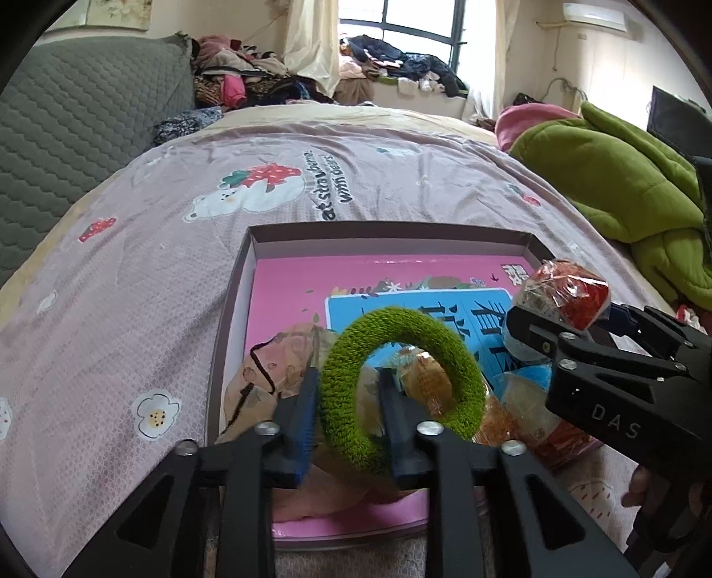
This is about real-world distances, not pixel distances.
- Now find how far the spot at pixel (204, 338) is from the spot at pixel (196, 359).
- 0.016 meters.
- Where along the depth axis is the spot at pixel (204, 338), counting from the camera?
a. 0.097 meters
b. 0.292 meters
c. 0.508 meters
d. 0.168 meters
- d
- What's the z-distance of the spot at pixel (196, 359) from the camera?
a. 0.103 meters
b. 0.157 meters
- b
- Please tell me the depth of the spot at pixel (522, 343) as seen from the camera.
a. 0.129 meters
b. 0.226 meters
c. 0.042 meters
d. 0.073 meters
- a
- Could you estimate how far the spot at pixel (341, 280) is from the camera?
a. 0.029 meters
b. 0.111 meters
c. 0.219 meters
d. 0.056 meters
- c
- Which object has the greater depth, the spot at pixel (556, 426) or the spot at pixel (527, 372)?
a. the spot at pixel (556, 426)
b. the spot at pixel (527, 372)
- b
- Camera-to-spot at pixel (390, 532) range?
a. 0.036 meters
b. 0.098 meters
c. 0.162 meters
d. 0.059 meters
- b
